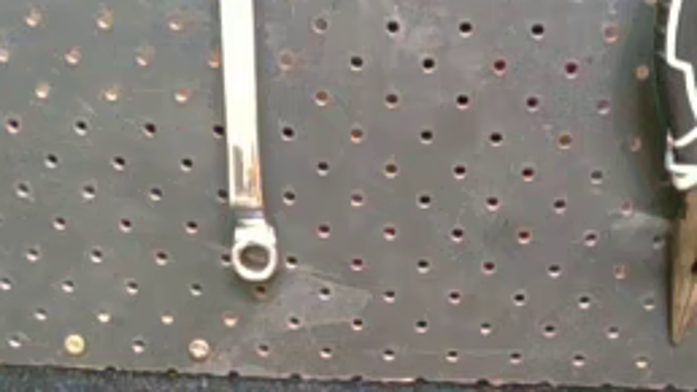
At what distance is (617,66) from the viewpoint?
12.42 inches

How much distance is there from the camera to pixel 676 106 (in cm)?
29.6

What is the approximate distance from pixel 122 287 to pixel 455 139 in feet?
0.482

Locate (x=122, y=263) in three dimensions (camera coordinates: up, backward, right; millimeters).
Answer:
(-28, -358, -89)

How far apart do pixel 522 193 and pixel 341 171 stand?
7.0 centimetres

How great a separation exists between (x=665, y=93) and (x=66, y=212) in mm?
230

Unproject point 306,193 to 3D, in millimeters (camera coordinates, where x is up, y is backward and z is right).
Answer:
(0, -342, -15)

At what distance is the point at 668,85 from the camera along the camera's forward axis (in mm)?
294

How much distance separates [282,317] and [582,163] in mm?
134

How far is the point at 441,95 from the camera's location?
0.325 meters

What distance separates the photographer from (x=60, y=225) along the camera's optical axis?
14.01 inches

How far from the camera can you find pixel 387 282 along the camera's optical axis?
0.349 meters

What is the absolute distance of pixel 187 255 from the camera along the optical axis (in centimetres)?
35.4

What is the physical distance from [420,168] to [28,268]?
163mm

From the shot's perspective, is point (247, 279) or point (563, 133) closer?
point (563, 133)

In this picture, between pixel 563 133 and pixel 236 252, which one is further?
pixel 236 252

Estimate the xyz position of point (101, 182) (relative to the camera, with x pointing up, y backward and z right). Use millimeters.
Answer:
(4, -348, -94)

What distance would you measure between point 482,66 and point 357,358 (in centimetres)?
12.9

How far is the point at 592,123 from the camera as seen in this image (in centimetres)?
32.2

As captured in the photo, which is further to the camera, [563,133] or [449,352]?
[449,352]

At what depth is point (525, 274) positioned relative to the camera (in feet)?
1.122
